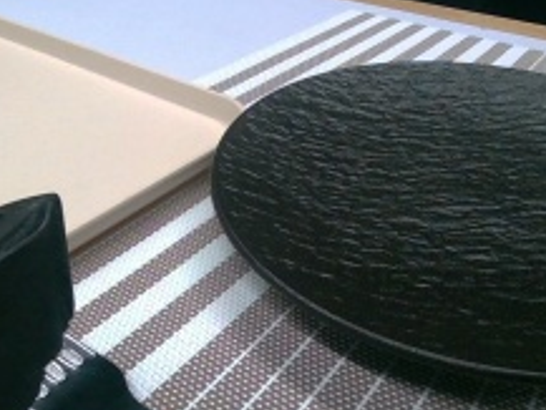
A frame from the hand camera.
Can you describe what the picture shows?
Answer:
A round black plate with a rippled surface sits on a striped mat next to a beige tray, with dark gripper parts at the lower left.
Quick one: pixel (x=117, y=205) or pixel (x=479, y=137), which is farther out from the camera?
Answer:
Pixel (x=479, y=137), by depth.
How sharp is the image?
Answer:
Somewhat soft and low-resolution
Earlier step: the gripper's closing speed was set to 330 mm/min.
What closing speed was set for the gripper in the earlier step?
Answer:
330 mm/min
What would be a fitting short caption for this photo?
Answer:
Black textured plate beside a beige tray
